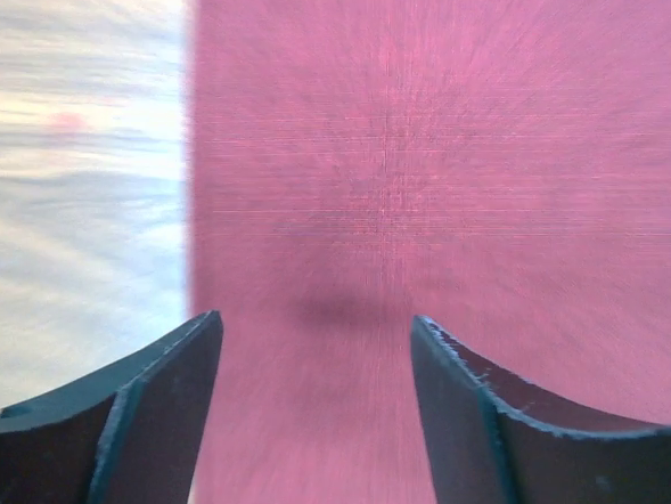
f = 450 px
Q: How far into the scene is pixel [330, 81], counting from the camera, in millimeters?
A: Looks like 213 mm.
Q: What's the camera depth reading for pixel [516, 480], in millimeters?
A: Approximately 64 mm.
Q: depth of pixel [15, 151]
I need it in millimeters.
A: 227 mm from the camera.
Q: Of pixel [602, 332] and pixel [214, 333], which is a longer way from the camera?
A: I think pixel [602, 332].
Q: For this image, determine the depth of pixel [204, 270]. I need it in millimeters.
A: 225 mm, roughly.
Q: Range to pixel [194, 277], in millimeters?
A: 225 mm from the camera.
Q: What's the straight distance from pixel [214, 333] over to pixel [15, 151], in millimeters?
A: Close to 171 mm.
